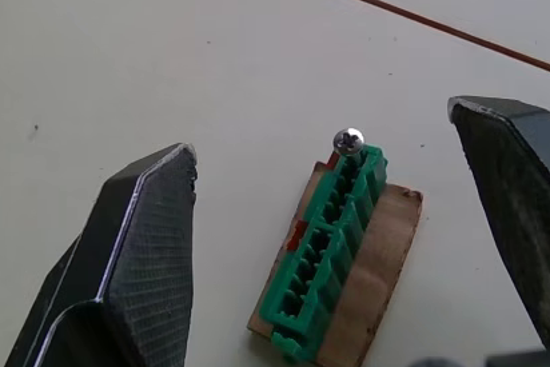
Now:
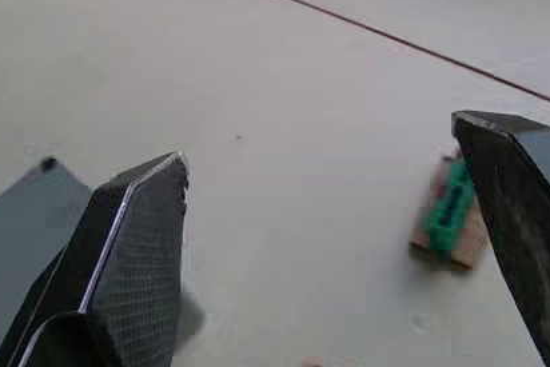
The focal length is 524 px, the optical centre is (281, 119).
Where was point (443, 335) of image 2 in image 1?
out of view
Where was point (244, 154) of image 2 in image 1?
[39, 147]
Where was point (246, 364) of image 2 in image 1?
out of view
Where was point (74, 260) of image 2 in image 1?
on the gripper
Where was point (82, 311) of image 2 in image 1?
on the gripper
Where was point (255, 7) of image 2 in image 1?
out of view
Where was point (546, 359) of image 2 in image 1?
on the gripper
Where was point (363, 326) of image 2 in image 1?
out of view
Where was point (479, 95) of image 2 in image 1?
[446, 37]
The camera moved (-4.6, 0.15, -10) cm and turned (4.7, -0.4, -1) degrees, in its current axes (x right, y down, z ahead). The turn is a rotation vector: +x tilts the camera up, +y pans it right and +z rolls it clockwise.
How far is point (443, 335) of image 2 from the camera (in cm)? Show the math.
Same point in image 1: out of view, so can't triangulate
Estimated depth ≈ 16.9 cm
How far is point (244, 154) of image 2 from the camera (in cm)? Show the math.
Same point in image 1: (39, 147)
Lens distortion: small
Without the rotation = (39, 147) rotated by (-4.7, 0.4, 1) degrees = (41, 186)
Parallax in x = 41 − 244 = -203 px
Pixels from centre = 41 − 281 = -240 px
Depth = (focal length × move right − pixels from centre × move ahead) ÷ parallax = (524 × (-4.6) − (-240) × (-10)) ÷ (-203) = (-2410.4 − 2400) ÷ (-203) = -4810.4 ÷ (-203) = 23.7 cm
